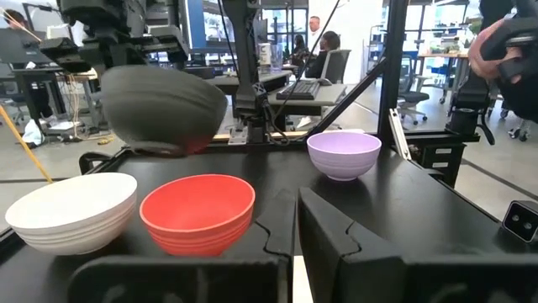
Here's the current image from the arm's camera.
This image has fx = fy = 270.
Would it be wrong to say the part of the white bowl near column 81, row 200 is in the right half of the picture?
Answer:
Yes.
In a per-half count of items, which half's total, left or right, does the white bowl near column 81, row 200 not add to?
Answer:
Right.
